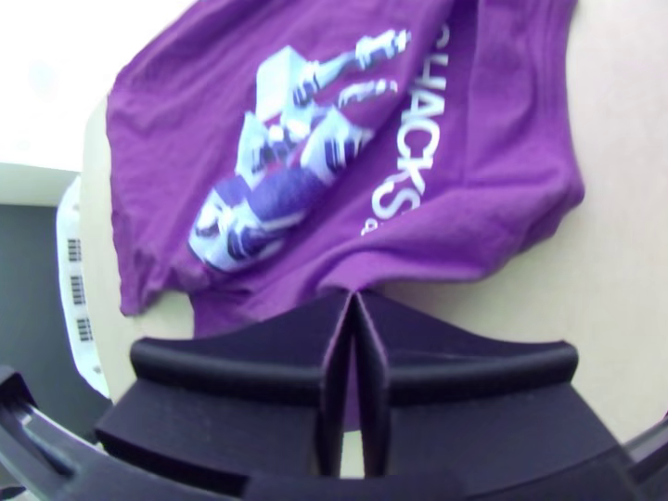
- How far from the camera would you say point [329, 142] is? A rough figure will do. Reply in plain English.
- The z-distance from the camera to point [329, 142] is 183 millimeters.
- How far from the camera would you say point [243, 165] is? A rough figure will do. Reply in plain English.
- The z-distance from the camera to point [243, 165] is 239 millimeters.
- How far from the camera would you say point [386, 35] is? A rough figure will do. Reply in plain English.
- The z-distance from the camera to point [386, 35] is 174 millimeters.
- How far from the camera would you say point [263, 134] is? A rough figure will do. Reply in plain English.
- The z-distance from the camera to point [263, 134] is 229 millimeters.
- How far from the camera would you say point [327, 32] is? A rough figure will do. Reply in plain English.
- The z-distance from the camera to point [327, 32] is 198 millimeters.
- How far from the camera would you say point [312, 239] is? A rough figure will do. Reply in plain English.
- The z-distance from the camera to point [312, 239] is 200 millimeters.
